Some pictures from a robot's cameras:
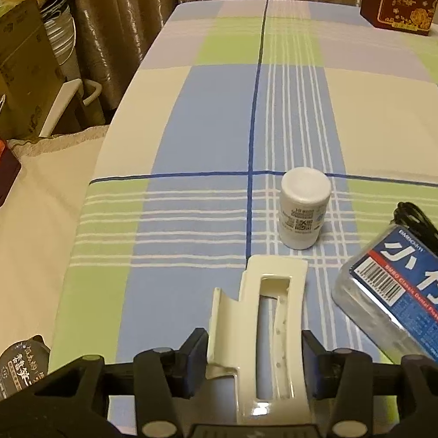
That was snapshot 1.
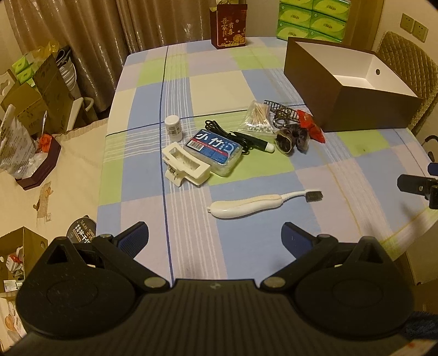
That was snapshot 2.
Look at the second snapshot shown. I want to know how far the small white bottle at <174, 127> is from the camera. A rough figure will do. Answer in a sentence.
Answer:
Measured from the camera, the small white bottle at <174, 127> is 0.34 m away.
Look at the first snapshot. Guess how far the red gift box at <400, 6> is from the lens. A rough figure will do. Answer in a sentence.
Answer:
The red gift box at <400, 6> is at a depth of 0.35 m.
